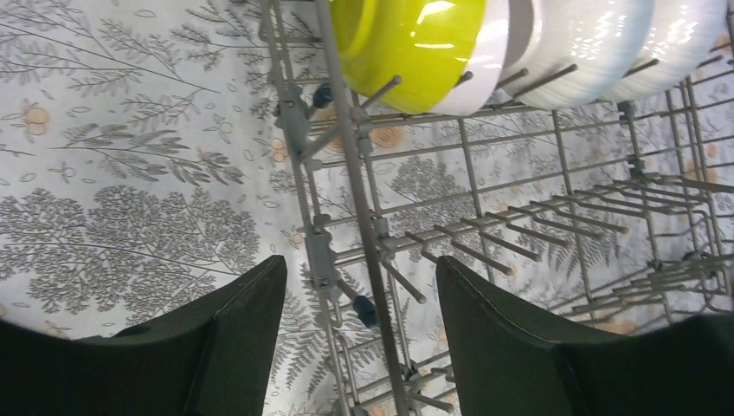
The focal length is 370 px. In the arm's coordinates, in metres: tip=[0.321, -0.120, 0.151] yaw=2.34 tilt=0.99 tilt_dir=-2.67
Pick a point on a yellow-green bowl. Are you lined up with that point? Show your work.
Yellow-green bowl: pixel (406, 38)
Spot straight below the gripper: (320, 252)
Offset right in the picture ≈ 0.029 m
Offset up in the picture ≈ 0.105 m
Picture right, in the arm's axes = (cos(yaw), sin(yaw)) = (cos(2.34), sin(2.34)) = (-0.696, 0.718)
Picture up, in the arm's axes = (-sin(yaw), cos(yaw)) = (-0.718, -0.696)
Move = offset right · picture right + offset up · picture up = 0.029 · (-0.696, 0.718) + 0.105 · (-0.718, -0.696) = (-0.096, -0.052) m
Target = tip + move = (0.321, -0.120) + (-0.096, -0.052) = (0.225, -0.172) m
Length of the move = √((-0.096)² + (-0.052)²) = 0.109 m
Lined up (within 0.02 m)? 0.109 ≥ 0.02, so no
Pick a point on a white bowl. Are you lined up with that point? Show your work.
White bowl: pixel (587, 34)
Spot straight below the gripper: (320, 252)
Offset right in the picture ≈ 0.151 m
Offset up in the picture ≈ 0.132 m
Picture right, in the arm's axes = (cos(yaw), sin(yaw)) = (cos(2.34), sin(2.34)) = (-0.696, 0.718)
Picture up, in the arm's axes = (-sin(yaw), cos(yaw)) = (-0.718, -0.696)
Move = offset right · picture right + offset up · picture up = 0.151 · (-0.696, 0.718) + 0.132 · (-0.718, -0.696) = (-0.200, 0.017) m
Target = tip + move = (0.321, -0.120) + (-0.200, 0.017) = (0.121, -0.103) m
Length of the move = √((-0.200)² + 0.017²) = 0.201 m
Lined up (within 0.02 m)? 0.201 ≥ 0.02, so no
